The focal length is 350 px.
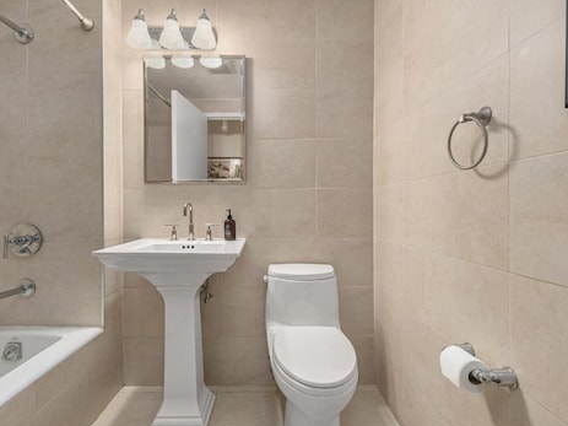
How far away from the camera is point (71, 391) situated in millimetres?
1512

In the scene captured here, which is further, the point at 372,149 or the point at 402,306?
the point at 372,149

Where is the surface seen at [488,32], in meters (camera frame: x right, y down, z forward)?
(0.59, -0.52, 1.02)

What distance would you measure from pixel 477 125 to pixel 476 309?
557 millimetres

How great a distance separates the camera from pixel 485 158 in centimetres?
104

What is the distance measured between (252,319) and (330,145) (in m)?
1.13

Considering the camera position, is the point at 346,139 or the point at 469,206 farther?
the point at 346,139

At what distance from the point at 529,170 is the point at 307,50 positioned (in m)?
1.52

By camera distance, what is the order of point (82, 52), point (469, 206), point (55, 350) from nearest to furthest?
point (469, 206), point (55, 350), point (82, 52)

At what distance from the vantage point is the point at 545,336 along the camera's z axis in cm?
82

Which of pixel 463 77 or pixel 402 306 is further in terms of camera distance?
pixel 402 306

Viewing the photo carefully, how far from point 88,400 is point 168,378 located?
0.38 metres

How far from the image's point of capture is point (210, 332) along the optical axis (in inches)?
81.0

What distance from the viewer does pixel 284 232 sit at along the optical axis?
2.06 m

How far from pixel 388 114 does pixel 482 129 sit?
33.9 inches

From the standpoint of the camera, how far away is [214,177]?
6.69 ft

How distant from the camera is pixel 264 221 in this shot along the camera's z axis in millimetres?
2052

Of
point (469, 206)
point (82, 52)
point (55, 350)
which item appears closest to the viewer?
point (469, 206)

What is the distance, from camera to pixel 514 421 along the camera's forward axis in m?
0.91

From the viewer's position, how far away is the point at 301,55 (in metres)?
2.04

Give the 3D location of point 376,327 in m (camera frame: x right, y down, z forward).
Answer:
(0.54, 0.67, 2.06)

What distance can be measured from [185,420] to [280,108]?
5.63 ft

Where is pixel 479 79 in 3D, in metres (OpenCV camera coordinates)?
(0.59, -0.41, 1.07)
